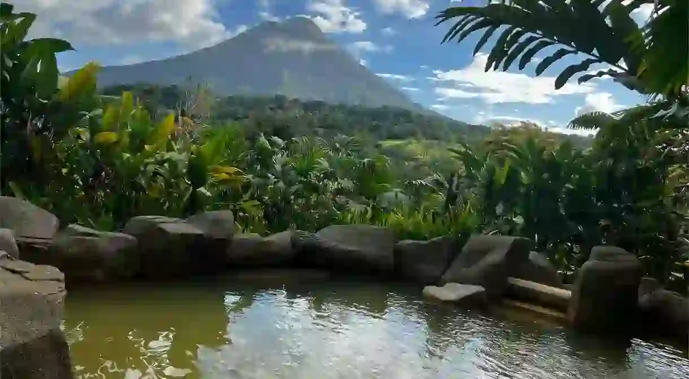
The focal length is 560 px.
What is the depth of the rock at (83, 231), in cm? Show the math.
Edges: (61, 230), (102, 233)
Physical span ≈ 27.0 cm
Span in the image = sqrt((102 - 61)^2 + (233 - 230)^2) = 41 px
Depth = focal length * physical span / span in the image = 560 * 27.0 / 41 = 368.8 cm
